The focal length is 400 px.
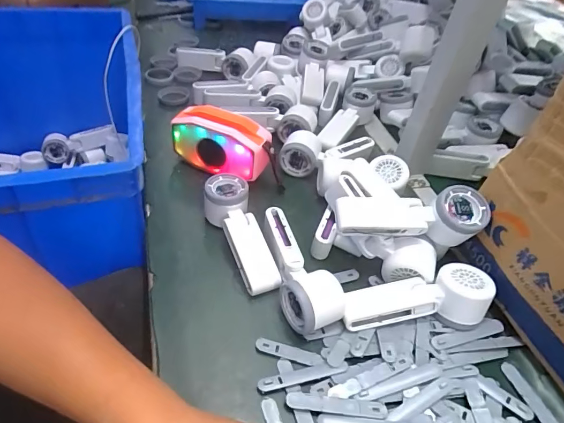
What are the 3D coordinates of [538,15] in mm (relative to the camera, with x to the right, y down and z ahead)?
(843, -648, 1406)

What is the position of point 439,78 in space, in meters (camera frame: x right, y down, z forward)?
(0.210, -0.178, 0.559)

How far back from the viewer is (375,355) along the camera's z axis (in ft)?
1.427

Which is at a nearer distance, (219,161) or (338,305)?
(338,305)

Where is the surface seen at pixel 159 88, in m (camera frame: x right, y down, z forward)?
(-0.237, -0.239, 0.758)

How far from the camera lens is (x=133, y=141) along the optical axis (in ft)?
1.581

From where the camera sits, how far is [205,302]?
0.467 meters

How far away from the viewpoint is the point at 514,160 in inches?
17.59

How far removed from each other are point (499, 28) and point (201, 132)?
2.302 feet

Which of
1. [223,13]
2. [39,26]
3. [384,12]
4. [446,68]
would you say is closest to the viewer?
[446,68]

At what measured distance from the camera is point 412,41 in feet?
2.662

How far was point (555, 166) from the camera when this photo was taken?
1.295ft

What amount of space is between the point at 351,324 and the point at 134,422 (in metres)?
0.247

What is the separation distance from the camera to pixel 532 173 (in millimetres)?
420

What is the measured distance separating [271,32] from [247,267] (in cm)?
71.4

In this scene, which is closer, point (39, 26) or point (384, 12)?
point (39, 26)

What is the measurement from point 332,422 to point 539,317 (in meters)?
0.235

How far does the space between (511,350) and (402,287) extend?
0.432 feet

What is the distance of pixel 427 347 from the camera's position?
1.466ft

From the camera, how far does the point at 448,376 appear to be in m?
0.428

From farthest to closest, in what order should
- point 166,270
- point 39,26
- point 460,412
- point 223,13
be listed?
point 223,13 → point 39,26 → point 166,270 → point 460,412

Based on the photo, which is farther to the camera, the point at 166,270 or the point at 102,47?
the point at 102,47

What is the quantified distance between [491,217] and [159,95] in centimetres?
58.4
